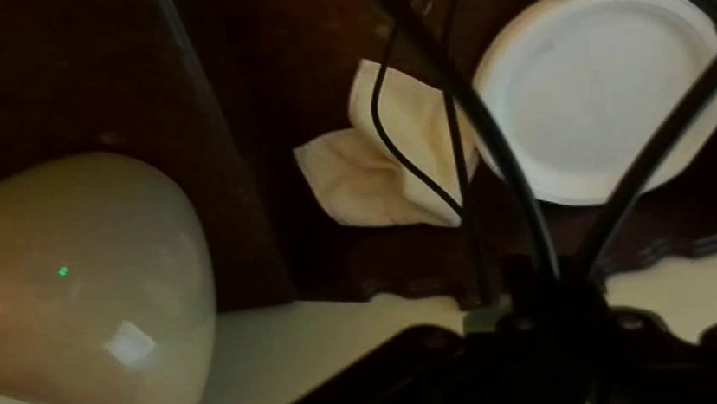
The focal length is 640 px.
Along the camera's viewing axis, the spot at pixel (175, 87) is 55.5 cm out.
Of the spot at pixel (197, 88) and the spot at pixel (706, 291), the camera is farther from the spot at pixel (706, 291).
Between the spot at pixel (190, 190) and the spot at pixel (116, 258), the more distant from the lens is the spot at pixel (190, 190).
